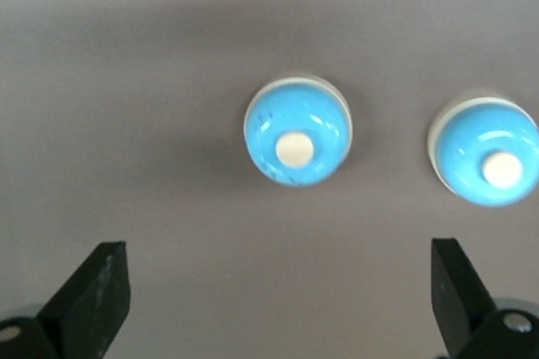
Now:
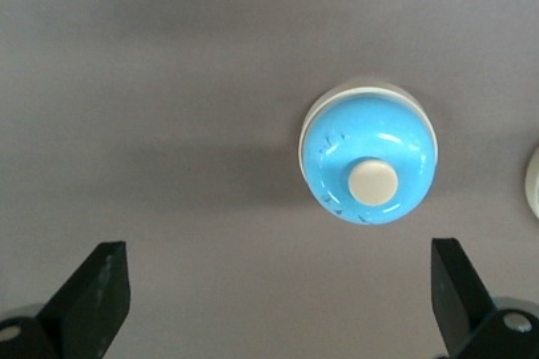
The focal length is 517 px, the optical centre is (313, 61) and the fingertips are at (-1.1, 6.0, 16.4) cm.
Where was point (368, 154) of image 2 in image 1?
[291, 127]
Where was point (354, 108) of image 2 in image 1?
[282, 94]
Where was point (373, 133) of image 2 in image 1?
[295, 112]
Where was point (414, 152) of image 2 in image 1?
[327, 124]
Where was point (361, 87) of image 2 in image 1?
[289, 78]
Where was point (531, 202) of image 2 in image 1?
[433, 164]
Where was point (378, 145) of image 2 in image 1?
[299, 120]
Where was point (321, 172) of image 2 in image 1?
[257, 144]
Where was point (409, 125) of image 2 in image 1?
[324, 105]
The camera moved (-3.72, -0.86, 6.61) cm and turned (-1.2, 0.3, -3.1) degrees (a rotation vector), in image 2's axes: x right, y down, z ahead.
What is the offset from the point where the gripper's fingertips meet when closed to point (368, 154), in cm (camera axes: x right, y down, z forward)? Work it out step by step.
In image 1: (291, 127)
Lens distortion: small
With the camera's turn undone = (291, 127) rotated by (1.2, -0.3, 3.1) degrees = (285, 115)
Shift in x = 285 - 368 = -83 px
Pixels from centre = 285 - 313 = -28 px
Depth = (focal length * move right - pixels from centre * move ahead) / shift = (517 * (-3.72) - (-28) * 6.61) / (-83) = (-1923.24 - (-185.08)) / (-83) = -1738.16 / (-83) = 20.9 cm
Right of the camera = (x - centre x) * depth / focal length = (368 - 313) * 20.9 / 517 = 2.2 cm
Down from the camera = (y - centre y) * depth / focal length = (154 - 61) * 20.9 / 517 = 3.8 cm
Offset = (right, down, depth) - fingertips = (2.2, 3.8, 20.9) - (-1.1, 6.0, 16.4) = (3.3, -2.2, 4.5) cm
Would closing now pinch that exact spot? no
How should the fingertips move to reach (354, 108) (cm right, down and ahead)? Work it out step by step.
In image 1: (282, 94)
Lens distortion: small
With the camera's turn undone = (282, 94) rotated by (1.2, -0.3, 3.1) degrees = (278, 81)
Shift in x = 278 - 354 = -76 px
Pixels from centre = 278 - 313 = -35 px
Depth = (focal length * move right - pixels from centre * move ahead) / shift = (517 * (-3.72) - (-35) * 6.61) / (-76) = (-1923.24 - (-231.35)) / (-76) = -1691.89 / (-76) = 22.3 cm
Right of the camera = (x - centre x) * depth / focal length = (354 - 313) * 22.3 / 517 = 1.8 cm
Down from the camera = (y - centre y) * depth / focal length = (108 - 61) * 22.3 / 517 = 2.0 cm
Offset = (right, down, depth) - fingertips = (1.8, 2.0, 22.3) - (-1.1, 6.0, 16.4) = (2.9, -4.0, 5.9) cm
Would closing now pinch that exact spot? no
